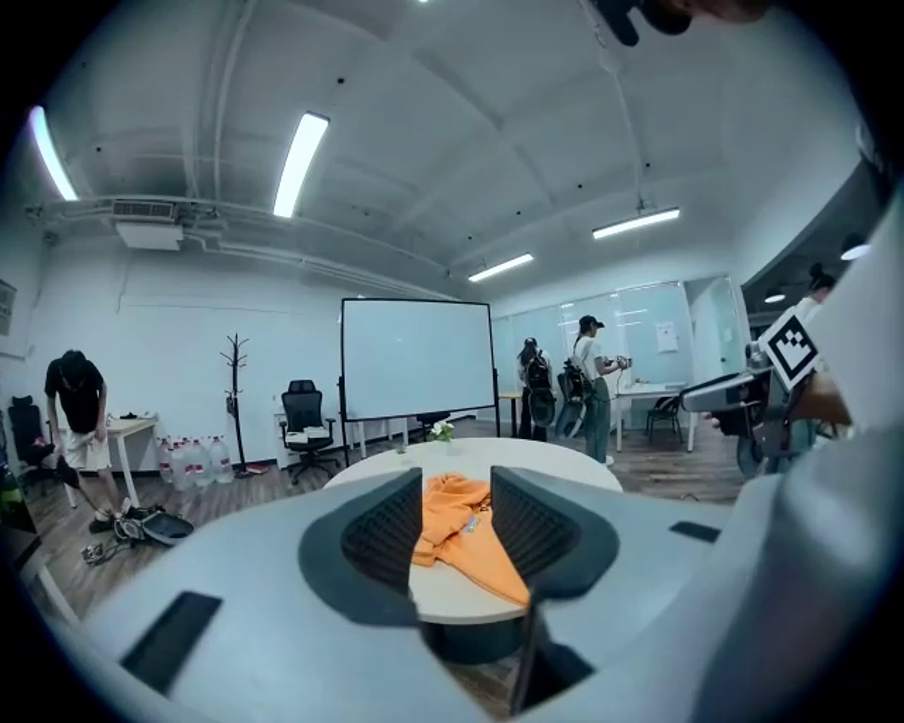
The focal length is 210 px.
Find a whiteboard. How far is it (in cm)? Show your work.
Pixel: (413, 357)
Opposite edges: (343, 360), (491, 351)
Size in the image = sqrt((491 - 343)^2 + (360 - 351)^2) = 148 px
Real size ≈ 116.8 cm
Distance = focal length * real size / size in the image = 210 * 116.8 / 148 = 165.7 cm
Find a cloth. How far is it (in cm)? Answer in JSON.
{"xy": [456, 533], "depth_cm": 39.8}
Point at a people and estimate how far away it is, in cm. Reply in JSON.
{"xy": [534, 367], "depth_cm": 259.4}
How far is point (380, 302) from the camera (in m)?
1.525
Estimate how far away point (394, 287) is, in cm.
351.9
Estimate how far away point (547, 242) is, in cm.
365.6
